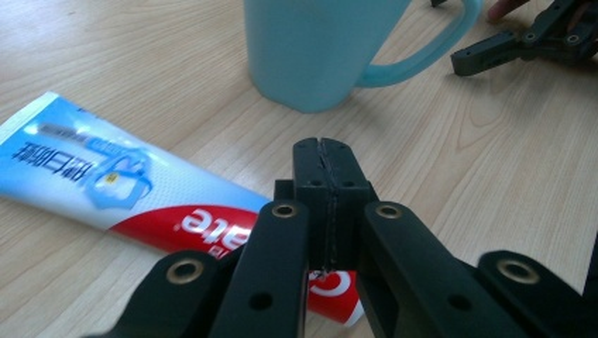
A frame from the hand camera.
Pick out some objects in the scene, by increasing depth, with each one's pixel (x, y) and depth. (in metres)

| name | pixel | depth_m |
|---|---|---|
| toothpaste tube | [59, 157] | 0.138 |
| light blue mug | [305, 55] | 0.154 |

